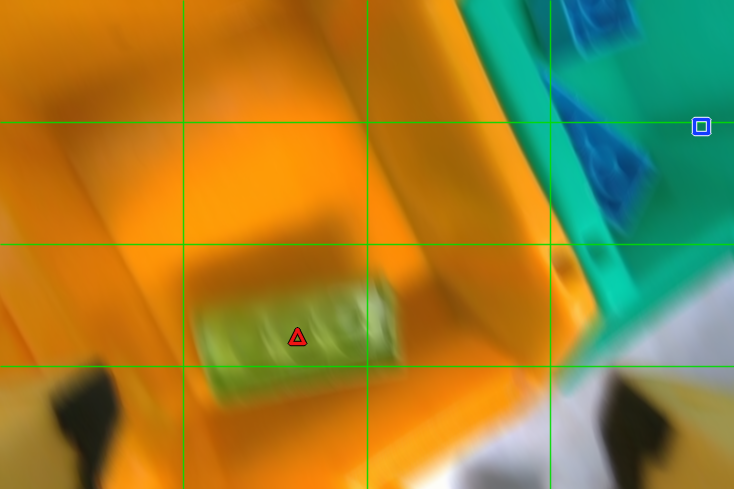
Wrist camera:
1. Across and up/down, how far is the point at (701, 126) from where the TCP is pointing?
14.1 cm right, then 0.4 cm up.
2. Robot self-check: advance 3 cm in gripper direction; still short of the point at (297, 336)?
Yep.
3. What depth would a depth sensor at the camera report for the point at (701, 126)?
21.6 cm.
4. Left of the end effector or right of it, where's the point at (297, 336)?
Left.
